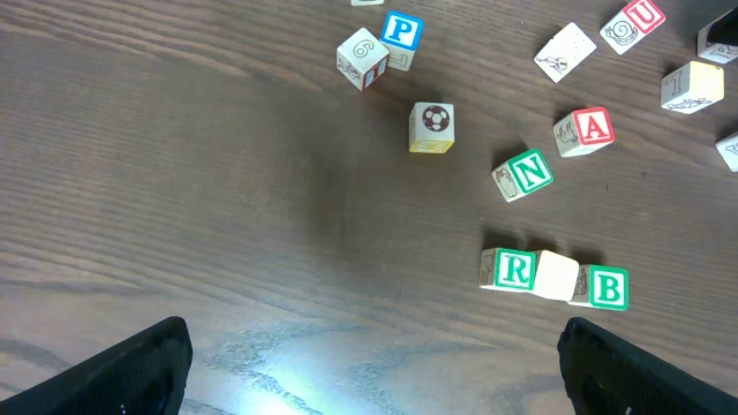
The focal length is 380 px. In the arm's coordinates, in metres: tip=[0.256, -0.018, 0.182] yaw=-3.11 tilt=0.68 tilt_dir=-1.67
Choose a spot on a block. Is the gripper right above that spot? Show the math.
Block: pixel (362, 55)
Spot straight below the gripper: (342, 306)
Gap right in the image ~ 0.009 m
Gap up in the image ~ 0.188 m
Image right, in the arm's axes = (cos(yaw), sin(yaw)) = (cos(-3.11), sin(-3.11)) = (-1.000, -0.032)
Image up, in the arm's axes = (-sin(yaw), cos(yaw)) = (0.032, -1.000)
Move = gap right * image right + gap up * image up = 0.009 * (-1.000, -0.032) + 0.188 * (0.032, -1.000) = (-0.003, -0.188) m
Target = tip + move = (0.256, -0.018) + (-0.003, -0.188) = (0.253, -0.206) m
Distance to move = sqrt((-0.003)**2 + (-0.188)**2) = 0.188 m
Lined up (within 0.02 m)? 0.188 >= 0.02, so no
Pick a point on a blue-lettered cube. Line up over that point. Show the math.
Blue-lettered cube: pixel (404, 27)
Spot straight below the gripper: (342, 306)
Gap right in the image ~ 0.041 m
Gap up in the image ~ 0.216 m
Image right, in the arm's axes = (cos(yaw), sin(yaw)) = (cos(-3.11), sin(-3.11)) = (-1.000, -0.032)
Image up, in the arm's axes = (-sin(yaw), cos(yaw)) = (0.032, -1.000)
Move = gap right * image right + gap up * image up = 0.041 * (-1.000, -0.032) + 0.216 * (0.032, -1.000) = (-0.034, -0.217) m
Target = tip + move = (0.256, -0.018) + (-0.034, -0.217) = (0.222, -0.235) m
Distance to move = sqrt((-0.034)**2 + (-0.217)**2) = 0.220 m
Lined up before moving (within 0.02 m)? 0.220 >= 0.02, so no
